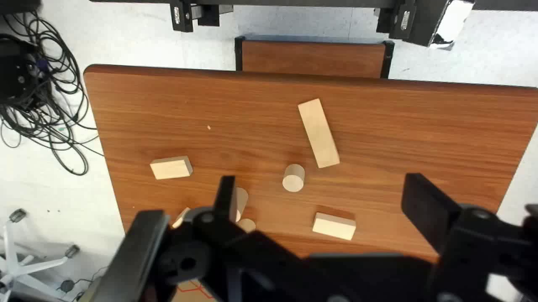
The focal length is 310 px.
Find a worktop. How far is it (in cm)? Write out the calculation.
Position in the image: (236, 104)
Edge pixels: (105, 155), (512, 176)
Size in pixels = √((512 - 105)² + (176 - 155)²) = 408 px
Actual size ≈ 59.9 cm
Distance from the camera = focal length · actual size / size in pixels = 310 · 59.9 / 408 = 45.5 cm
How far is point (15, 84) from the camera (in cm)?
128.8
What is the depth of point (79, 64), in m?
1.293
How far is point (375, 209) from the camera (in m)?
0.462
